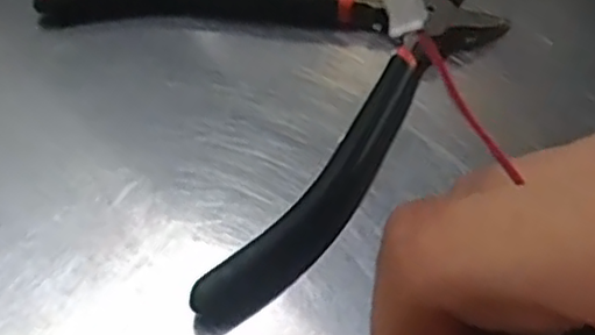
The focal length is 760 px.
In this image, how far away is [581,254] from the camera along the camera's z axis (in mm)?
114

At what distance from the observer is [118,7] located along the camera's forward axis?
25.5cm

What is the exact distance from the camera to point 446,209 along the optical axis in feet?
0.405

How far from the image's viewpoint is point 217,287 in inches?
7.42

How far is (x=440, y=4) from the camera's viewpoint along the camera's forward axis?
0.826 ft

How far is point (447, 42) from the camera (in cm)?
25.0

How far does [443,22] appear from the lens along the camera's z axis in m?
0.248

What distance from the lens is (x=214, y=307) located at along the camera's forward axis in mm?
187

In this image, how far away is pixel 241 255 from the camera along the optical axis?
0.192m

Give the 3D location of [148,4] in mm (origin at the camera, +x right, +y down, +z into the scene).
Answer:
(-50, -54, 256)
